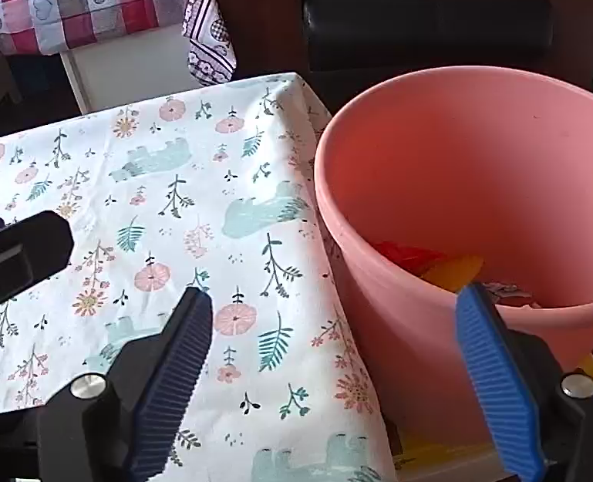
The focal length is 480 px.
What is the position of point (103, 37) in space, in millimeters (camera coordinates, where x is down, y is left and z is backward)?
(-440, 445, -936)

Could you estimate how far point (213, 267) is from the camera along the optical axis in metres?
0.274

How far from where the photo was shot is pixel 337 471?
17.9 cm

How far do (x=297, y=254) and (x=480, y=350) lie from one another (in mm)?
164

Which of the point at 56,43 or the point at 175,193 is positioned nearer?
the point at 175,193

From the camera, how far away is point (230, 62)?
92.5cm

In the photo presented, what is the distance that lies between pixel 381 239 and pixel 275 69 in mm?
705

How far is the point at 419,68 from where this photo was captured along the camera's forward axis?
94.6cm

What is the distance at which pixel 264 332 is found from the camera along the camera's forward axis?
0.238m

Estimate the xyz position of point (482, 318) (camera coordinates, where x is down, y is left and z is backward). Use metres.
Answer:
(0.019, -0.043, -0.104)

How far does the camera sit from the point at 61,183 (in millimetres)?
345

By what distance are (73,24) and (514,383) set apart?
43.50 inches

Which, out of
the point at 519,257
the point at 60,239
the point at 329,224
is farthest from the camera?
the point at 519,257

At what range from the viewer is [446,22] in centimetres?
87.2

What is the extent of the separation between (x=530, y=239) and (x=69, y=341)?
0.364 m

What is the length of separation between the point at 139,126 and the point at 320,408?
0.924 ft

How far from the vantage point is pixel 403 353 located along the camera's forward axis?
0.259 metres

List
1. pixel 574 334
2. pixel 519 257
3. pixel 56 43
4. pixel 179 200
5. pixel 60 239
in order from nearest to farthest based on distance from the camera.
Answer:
pixel 60 239 → pixel 574 334 → pixel 179 200 → pixel 519 257 → pixel 56 43

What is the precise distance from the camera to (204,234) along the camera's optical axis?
0.292 meters

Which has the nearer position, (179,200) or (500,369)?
(500,369)

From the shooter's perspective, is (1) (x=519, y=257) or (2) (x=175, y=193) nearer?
(2) (x=175, y=193)

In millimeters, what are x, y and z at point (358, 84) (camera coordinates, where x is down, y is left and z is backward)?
(-337, -134, -983)

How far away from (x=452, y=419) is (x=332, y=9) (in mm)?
819
